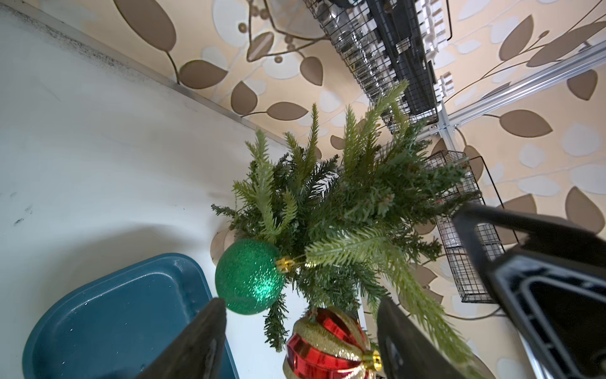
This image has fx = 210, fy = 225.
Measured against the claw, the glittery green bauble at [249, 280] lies left.
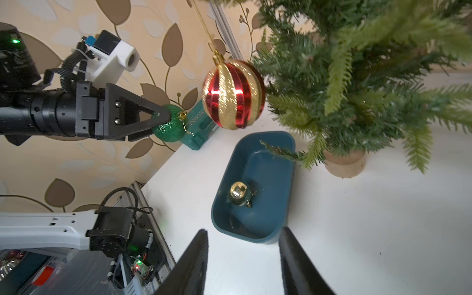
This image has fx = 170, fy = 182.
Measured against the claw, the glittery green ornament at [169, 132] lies left.
